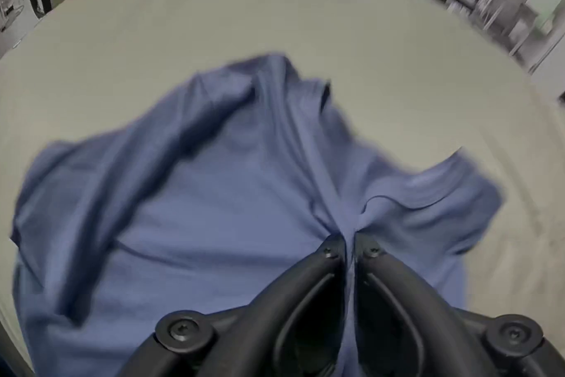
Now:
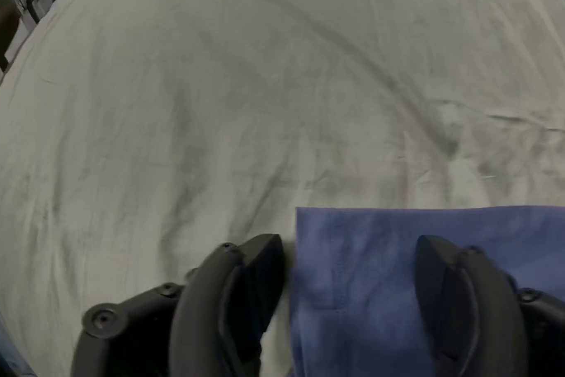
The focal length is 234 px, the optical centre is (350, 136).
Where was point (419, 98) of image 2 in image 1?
[533, 206]
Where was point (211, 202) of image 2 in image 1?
[490, 241]
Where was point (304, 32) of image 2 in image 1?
[493, 157]
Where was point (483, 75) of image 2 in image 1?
[548, 196]
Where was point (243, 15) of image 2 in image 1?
[463, 129]
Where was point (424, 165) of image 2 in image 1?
[538, 236]
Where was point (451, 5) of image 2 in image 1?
[533, 148]
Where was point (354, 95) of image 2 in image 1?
[517, 200]
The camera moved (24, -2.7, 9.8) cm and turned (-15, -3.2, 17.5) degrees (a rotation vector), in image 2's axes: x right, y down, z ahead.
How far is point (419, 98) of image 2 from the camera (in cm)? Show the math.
Match in image 1: (533, 206)
Lens distortion: too large to triangulate
Estimated depth ≈ 15.4 cm
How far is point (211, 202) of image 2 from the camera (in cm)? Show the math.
Match in image 1: (490, 241)
Lens distortion: too large to triangulate
Estimated depth ≈ 10.2 cm
